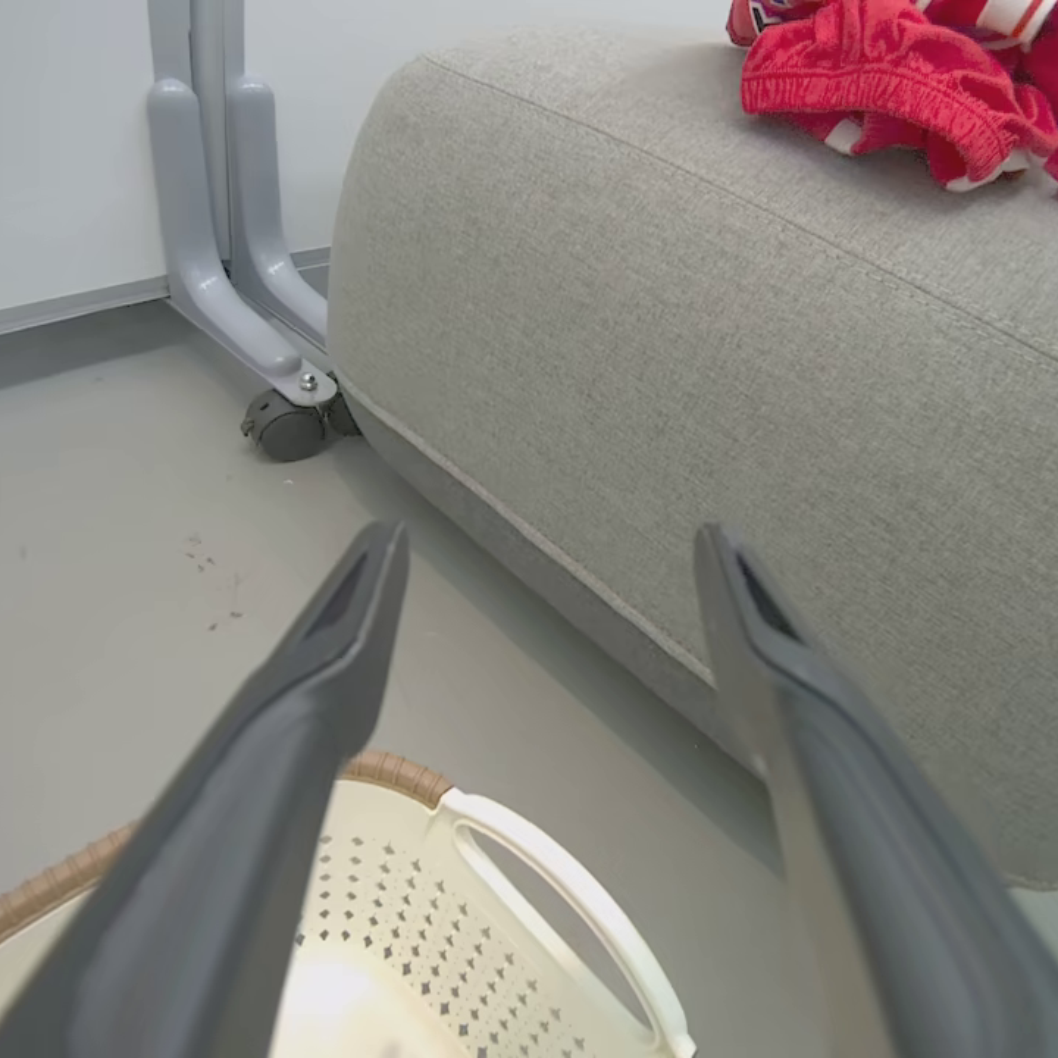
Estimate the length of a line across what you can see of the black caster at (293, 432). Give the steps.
Actual span ≈ 6.5 cm
Edge pixels: (246, 413), (323, 445)
Apparent span = sqrt((323 - 246)^2 + (445 - 413)^2) = 83 px
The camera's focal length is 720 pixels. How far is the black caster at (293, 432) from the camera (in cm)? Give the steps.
Distance = focal length * actual span / apparent span = 720 * 6.5 / 83 = 56.4 cm
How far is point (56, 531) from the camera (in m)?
0.493
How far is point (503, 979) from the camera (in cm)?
28.0
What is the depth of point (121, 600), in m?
0.467
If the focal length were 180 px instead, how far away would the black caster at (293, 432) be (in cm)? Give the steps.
Distance = focal length * actual span / apparent span = 180 * 6.5 / 83 = 14.1 cm
